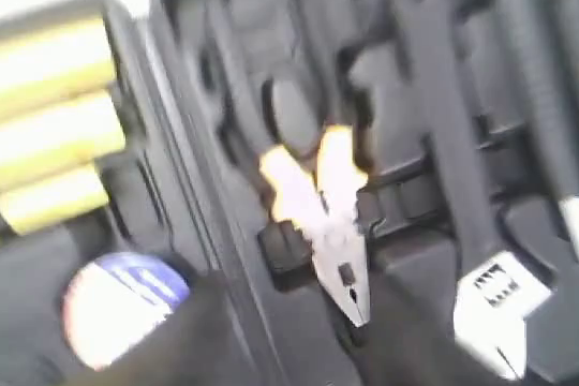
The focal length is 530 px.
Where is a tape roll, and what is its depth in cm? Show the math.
Pixel: (5, 77)
Edge pixels: (19, 35), (38, 105)
Apparent size = sqrt((38 - 19)^2 + (105 - 35)^2) = 73 px
True size: about 2.8 cm
Depth = focal length * true size / apparent size = 530 * 2.8 / 73 = 20.3 cm
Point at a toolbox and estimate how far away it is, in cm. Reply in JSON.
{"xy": [272, 36], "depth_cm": 23.4}
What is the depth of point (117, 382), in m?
0.071
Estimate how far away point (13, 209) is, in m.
0.214
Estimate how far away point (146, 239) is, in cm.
23.5
